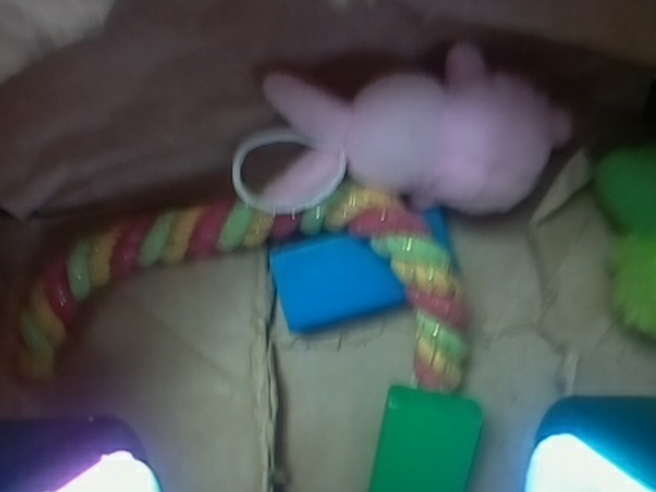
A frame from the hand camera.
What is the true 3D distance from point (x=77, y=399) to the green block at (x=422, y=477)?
Measured point to point, point (x=77, y=399) and the green block at (x=422, y=477) are 13.2 centimeters apart.

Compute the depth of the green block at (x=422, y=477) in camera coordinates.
From the lens, the green block at (x=422, y=477) is about 16.0 centimeters away.

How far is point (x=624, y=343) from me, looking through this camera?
Point (x=624, y=343) is at a depth of 16.9 centimeters.

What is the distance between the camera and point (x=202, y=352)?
Relative to the camera, point (x=202, y=352) sits at a depth of 18.6 centimeters.

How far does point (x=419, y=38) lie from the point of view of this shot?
The distance between the camera and point (x=419, y=38) comes out to 13.7 centimeters.

